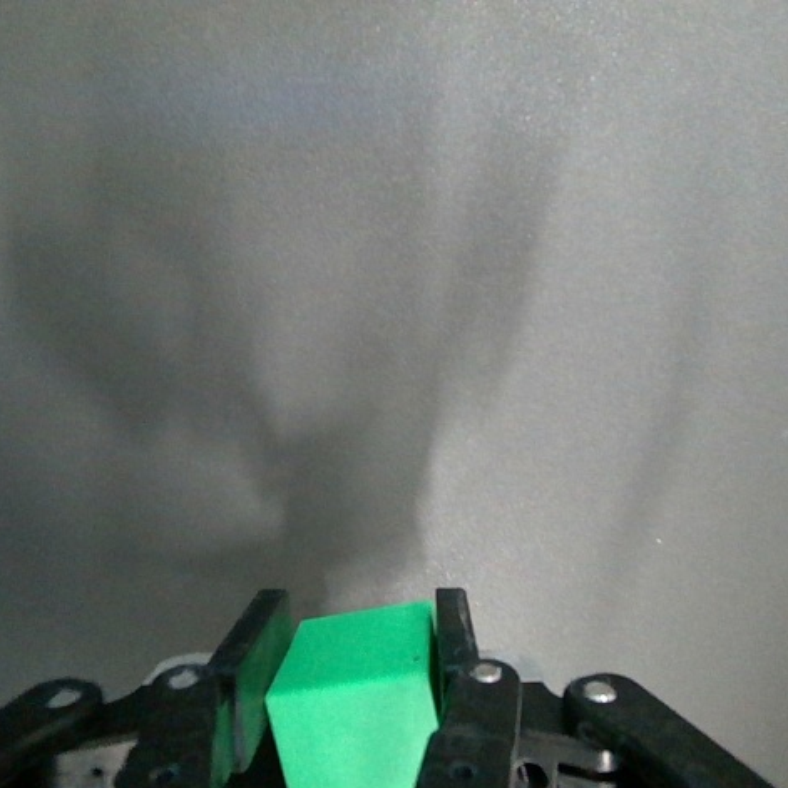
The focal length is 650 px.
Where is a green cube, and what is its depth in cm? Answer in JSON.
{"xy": [350, 698], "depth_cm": 13.1}
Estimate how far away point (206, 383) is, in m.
0.182
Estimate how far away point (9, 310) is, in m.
0.174
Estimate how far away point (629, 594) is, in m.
0.205
